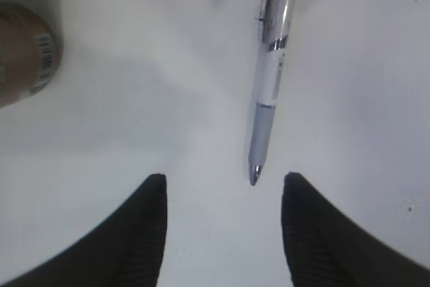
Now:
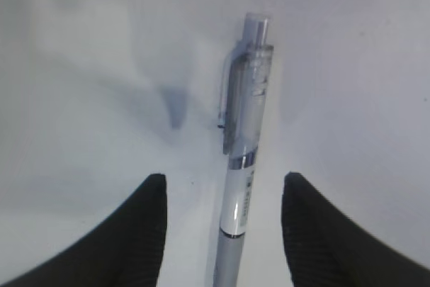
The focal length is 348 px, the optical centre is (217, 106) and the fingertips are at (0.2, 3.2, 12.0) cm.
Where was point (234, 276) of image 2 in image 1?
[266, 139]
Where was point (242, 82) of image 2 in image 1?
out of view
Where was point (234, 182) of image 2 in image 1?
[268, 62]
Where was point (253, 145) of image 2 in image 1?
[285, 32]
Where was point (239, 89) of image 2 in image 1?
out of view
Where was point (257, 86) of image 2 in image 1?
out of view
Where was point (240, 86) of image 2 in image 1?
out of view
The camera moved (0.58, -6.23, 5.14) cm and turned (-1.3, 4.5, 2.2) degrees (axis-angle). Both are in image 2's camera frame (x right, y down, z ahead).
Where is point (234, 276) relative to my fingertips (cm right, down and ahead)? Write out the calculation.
Same point in image 1: (266, 139)
Lens distortion: small
Without the rotation = (266, 139) rotated by (1.3, -4.5, -2.2) degrees = (239, 129)
Parallax in y = 129 − 276 = -147 px
Pixels from centre = 129 − 106 = 23 px
Depth = (focal length × move down − pixels from centre × move ahead) / parallax = (348 × (-6.23) − 23 × 5.14) / (-147) = (-2168.04 − 118.22) / (-147) = -2286.26 / (-147) = 15.6 cm
Right of the camera = (x − centre x) × depth / focal length = (234 − 217) × 15.6 / 348 = 0.8 cm
Down from the camera = (y − centre y) × depth / focal length = (276 − 106) × 15.6 / 348 = 7.6 cm
Offset = (right, down, depth) − fingertips = (0.8, 7.6, 15.6) − (0.2, 3.2, 12.0) = (0.6, 4.4, 3.6) cm
Between the fingers? no
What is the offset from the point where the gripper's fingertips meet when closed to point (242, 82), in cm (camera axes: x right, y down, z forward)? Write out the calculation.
Same point in image 1: out of view, so can't triangulate
Depth by eye ≈ 13.4 cm
Right of the camera = (x − centre x) × depth / focal length = (242 − 217) × 13.4 / 348 = 1.0 cm
Down from the camera = (y − centre y) × depth / focal length = (82 − 106) × 13.4 / 348 = -0.9 cm
Offset = (right, down, depth) − fingertips = (1.0, -0.9, 13.4) − (0.2, 3.2, 12.0) = (0.8, -4.1, 1.4) cm
Between the fingers? no
